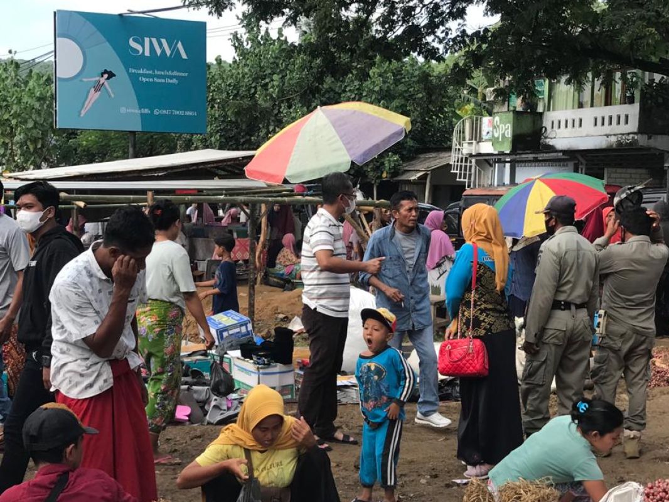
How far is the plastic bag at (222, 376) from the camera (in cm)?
681.6
